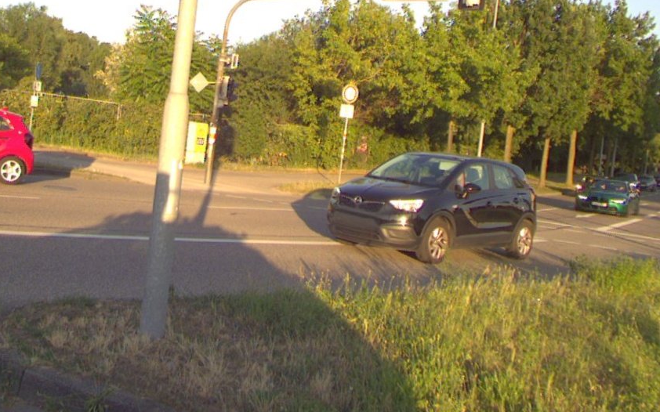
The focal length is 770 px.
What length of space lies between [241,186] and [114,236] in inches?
530

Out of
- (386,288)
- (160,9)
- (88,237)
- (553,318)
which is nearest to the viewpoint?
(553,318)

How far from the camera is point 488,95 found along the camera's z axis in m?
35.7

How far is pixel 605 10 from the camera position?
59.3 metres

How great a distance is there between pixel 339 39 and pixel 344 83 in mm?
2183

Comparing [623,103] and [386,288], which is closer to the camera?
[386,288]

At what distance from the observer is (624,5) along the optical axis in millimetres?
59212

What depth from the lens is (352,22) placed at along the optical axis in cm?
3708

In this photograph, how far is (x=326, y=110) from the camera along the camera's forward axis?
3451 cm

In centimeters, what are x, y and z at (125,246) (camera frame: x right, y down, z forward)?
(-253, 49, 939)

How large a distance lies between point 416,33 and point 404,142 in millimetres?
9432

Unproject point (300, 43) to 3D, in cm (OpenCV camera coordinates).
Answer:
(-125, -670, 3290)

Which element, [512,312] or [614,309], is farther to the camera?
[614,309]

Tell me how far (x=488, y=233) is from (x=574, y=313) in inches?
198

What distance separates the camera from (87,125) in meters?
29.2

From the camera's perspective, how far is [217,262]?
906cm

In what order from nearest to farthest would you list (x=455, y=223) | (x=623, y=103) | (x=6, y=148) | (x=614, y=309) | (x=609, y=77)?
1. (x=614, y=309)
2. (x=455, y=223)
3. (x=6, y=148)
4. (x=623, y=103)
5. (x=609, y=77)

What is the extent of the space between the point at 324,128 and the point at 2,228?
2550 centimetres

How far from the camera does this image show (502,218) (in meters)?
12.8

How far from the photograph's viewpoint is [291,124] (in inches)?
1583

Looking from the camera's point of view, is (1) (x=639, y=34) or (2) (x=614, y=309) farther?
(1) (x=639, y=34)

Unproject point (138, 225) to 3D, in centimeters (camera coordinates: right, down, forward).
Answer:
(-293, 30, 1162)

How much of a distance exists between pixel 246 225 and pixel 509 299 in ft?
22.6
